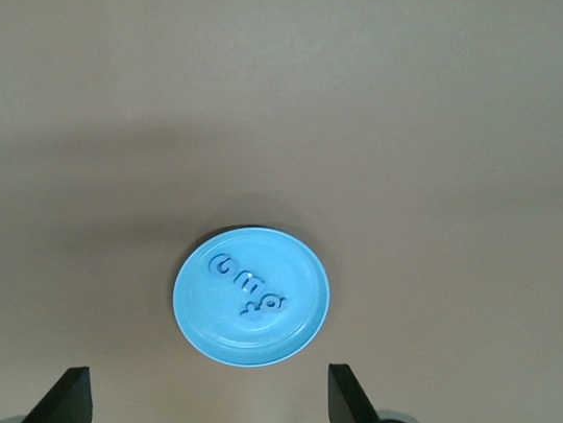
Input: In gripper-forward terms, how far away is the blue plate at (250, 291) from the tips, in mm? Just the number.
Output: 356
Input: Which direction and how far sideways to align the fingertips with the blue plate at (250, 291), in mm? Just the number. Positive means right.
Output: 33
